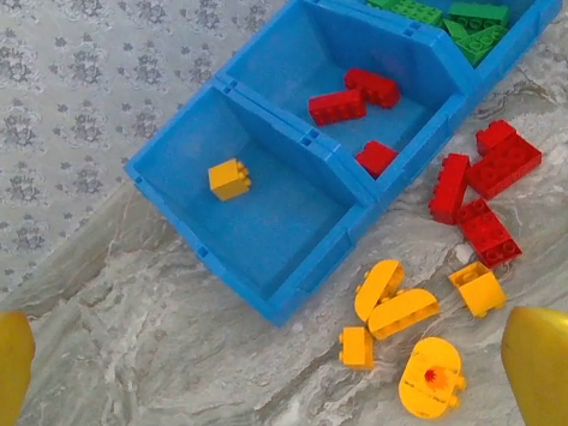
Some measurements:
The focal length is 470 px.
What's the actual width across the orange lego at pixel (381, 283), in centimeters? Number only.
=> 2.7
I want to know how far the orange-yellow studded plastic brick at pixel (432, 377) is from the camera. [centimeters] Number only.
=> 37.6
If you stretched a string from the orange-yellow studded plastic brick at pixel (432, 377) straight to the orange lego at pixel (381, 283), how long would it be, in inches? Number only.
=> 3.4
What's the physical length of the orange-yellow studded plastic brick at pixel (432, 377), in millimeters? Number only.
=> 61
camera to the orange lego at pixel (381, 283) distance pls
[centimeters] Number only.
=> 43.2
